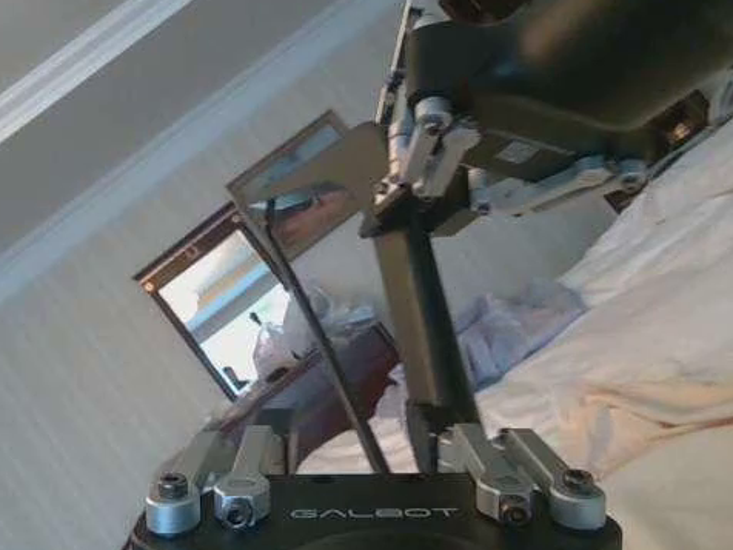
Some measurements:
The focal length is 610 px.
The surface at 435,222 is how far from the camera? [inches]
About 10.2 in from the camera.
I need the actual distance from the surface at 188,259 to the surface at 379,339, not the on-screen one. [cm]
Roughly 122.4 cm.
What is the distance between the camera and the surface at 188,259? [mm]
Estimated at 3421 mm.
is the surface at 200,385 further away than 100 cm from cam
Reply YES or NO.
YES
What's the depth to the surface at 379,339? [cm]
301.3 cm from the camera.
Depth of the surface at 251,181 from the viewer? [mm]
About 3522 mm.
